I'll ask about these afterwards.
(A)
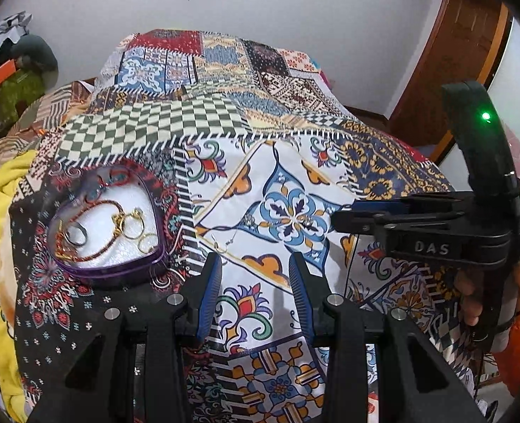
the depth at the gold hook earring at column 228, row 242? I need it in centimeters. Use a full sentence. The z-distance from the camera to the gold hook earring at column 228, row 242 is 17.5 cm.
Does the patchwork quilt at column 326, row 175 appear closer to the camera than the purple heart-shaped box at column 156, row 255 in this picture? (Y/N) N
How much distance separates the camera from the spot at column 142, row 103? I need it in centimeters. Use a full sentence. Measured from the camera, the spot at column 142, row 103 is 25.7 cm away.
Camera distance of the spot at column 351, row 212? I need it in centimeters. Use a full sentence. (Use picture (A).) The spot at column 351, row 212 lies at roughly 16.1 cm from the camera.
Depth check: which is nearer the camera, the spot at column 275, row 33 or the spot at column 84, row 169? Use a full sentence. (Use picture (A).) Comparing how far the spot at column 275, row 33 and the spot at column 84, row 169 are from the camera, the nearer is the spot at column 84, row 169.
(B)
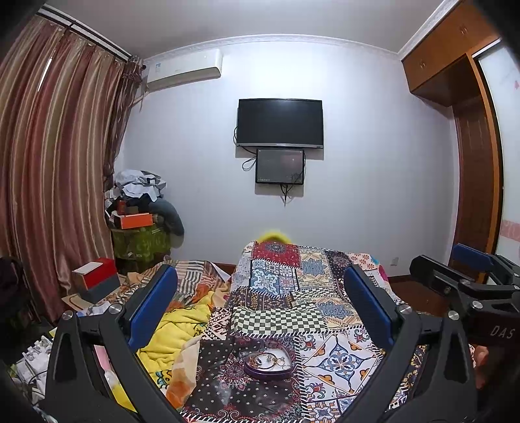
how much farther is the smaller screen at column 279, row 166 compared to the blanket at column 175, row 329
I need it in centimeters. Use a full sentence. Relative to the blanket at column 175, row 329, the smaller screen at column 279, row 166 is further back by 111.6 cm.
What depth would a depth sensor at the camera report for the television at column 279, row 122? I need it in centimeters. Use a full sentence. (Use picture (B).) The scene depth at the television at column 279, row 122 is 155.9 cm.
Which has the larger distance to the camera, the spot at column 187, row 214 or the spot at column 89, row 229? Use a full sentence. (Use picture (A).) Of the spot at column 187, row 214 and the spot at column 89, row 229, the one farther from the camera is the spot at column 187, row 214.
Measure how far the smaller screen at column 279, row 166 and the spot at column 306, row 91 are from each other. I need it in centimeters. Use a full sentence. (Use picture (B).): The smaller screen at column 279, row 166 and the spot at column 306, row 91 are 76.0 cm apart.
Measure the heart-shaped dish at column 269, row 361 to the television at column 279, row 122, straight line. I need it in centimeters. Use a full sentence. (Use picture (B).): The television at column 279, row 122 lies at a distance from the heart-shaped dish at column 269, row 361 of about 161.6 cm.
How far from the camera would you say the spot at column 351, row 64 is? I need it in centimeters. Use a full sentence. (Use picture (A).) The spot at column 351, row 64 has a depth from the camera of 139.3 cm.
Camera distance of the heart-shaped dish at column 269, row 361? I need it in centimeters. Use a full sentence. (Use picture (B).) The range from the camera to the heart-shaped dish at column 269, row 361 is 33.1 cm.
